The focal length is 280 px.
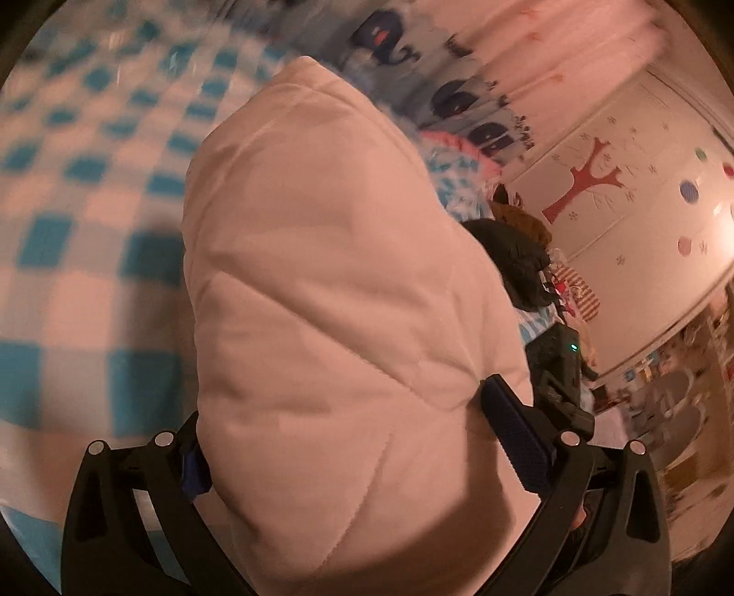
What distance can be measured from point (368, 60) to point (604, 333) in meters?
1.67

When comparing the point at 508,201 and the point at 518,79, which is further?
the point at 508,201

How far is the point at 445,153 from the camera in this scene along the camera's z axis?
1.06 metres

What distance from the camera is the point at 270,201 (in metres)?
0.09

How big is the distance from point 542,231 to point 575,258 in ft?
0.97

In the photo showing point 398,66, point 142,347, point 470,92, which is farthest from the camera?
point 470,92

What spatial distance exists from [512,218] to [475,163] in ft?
1.07

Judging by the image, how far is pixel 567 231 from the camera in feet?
4.32

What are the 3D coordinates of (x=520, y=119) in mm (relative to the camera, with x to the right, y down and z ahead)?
(820, -943, 1094)

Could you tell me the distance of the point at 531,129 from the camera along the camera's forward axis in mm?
1162

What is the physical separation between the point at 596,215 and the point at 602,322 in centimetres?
61.9

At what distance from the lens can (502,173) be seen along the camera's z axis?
1.45 m

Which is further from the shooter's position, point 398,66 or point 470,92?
point 470,92

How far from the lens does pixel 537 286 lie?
71.7cm

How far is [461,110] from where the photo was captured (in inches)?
40.40

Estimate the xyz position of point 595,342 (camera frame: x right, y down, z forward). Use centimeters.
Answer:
(123.9, 23.1, 112.9)

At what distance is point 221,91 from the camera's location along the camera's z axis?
388mm

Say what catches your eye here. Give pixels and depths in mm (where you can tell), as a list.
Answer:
- dark garment [509, 256]: 702 mm
- cream quilted padded garment [330, 284]
- red tree sticker [592, 179]: 1172 mm
- blue-and-white checked bed cover [69, 256]
